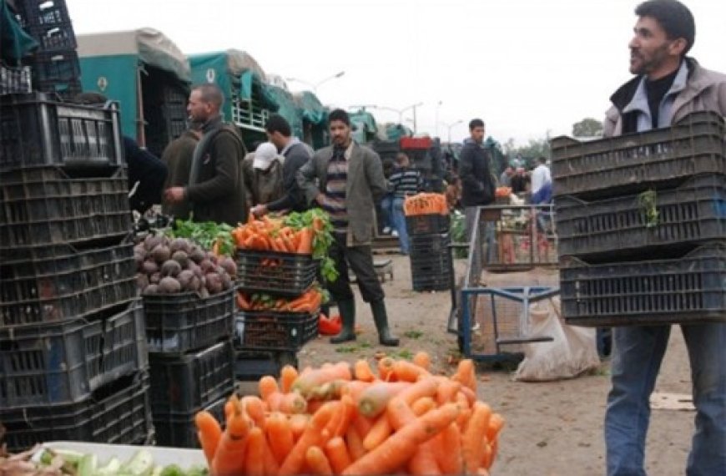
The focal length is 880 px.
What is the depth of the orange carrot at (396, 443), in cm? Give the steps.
Edge pixels: (360, 475), (456, 404)
Actual span ≈ 32.7 cm
Span in pixels = √((456 - 360)² + (475 - 404)²) = 119 px
Depth = focal length · actual span / span in pixels = 880 · 32.7 / 119 = 241.8 cm
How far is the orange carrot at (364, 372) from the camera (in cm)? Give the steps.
Edge pixels: (364, 359), (364, 381)
Actual span ≈ 7.2 cm
Span in pixels = 381 - 359 = 22 px
Depth = focal length · actual span / span in pixels = 880 · 7.2 / 22 = 288.0 cm
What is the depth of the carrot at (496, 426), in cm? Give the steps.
Edge pixels: (497, 413), (492, 440)
Actual span ≈ 8.6 cm
Span in pixels = √((497 - 492)² + (440 - 413)²) = 27 px
Depth = focal length · actual span / span in pixels = 880 · 8.6 / 27 = 280.3 cm
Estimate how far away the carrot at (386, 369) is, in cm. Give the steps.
Edge pixels: (386, 356), (384, 381)
Actual span ≈ 8.4 cm
Span in pixels = √((386 - 384)² + (381 - 356)²) = 25 px
Depth = focal length · actual span / span in pixels = 880 · 8.4 / 25 = 295.7 cm
